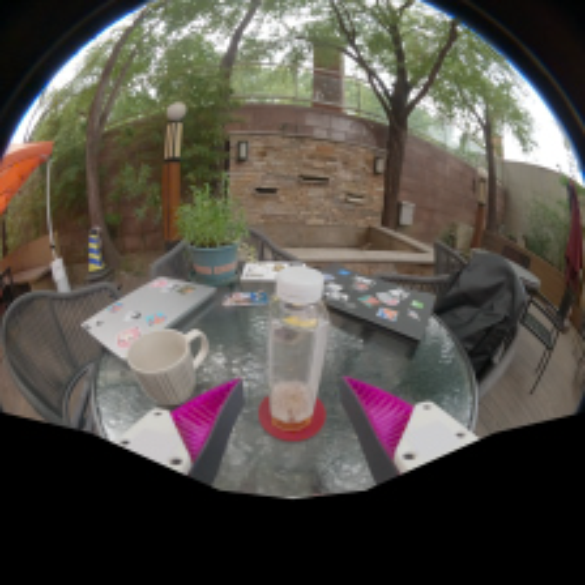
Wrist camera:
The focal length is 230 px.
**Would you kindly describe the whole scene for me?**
This is an outdoor patio with a glass table surrounded by woven chairs. On the table are a mug, a clear bottle, a potted plant and two laptops covered in stickers, with the gripper's pink-lined fingers in front. Behind the table there are trees and a stone wall.

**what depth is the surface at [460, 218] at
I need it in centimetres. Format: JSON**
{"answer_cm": 413}

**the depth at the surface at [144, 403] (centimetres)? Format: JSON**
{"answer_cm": 25}

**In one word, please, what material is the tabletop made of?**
Glass

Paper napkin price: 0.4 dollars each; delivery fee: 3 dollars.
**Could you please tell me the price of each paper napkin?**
0.4 dollars

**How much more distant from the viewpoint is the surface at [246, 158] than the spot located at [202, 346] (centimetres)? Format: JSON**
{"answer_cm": 241}

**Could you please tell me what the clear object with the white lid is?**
A clear bottle

